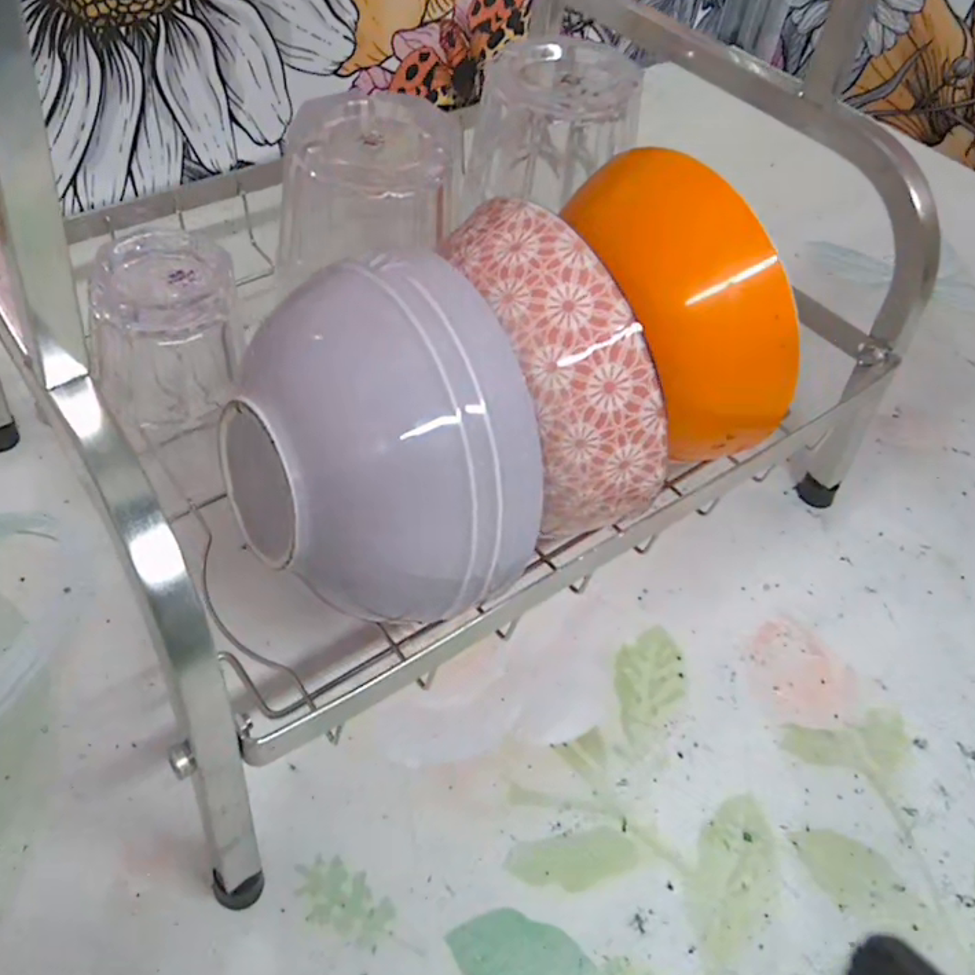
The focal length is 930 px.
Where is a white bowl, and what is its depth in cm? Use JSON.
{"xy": [376, 436], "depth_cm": 25.2}
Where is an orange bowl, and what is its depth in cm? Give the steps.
Position in the image: (660, 217)
Edge pixels: (631, 150), (763, 440)
Size in pixels = sqrt((763 - 631)**2 + (440 - 150)**2) = 319 px
Actual size ~ 10.8 cm
Depth = focal length * actual size / size in pixels = 930 * 10.8 / 319 = 31.5 cm
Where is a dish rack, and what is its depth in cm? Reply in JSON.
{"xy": [8, 252], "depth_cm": 20.5}
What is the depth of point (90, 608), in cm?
37.0
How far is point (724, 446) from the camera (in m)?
0.339
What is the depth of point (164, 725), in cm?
33.7
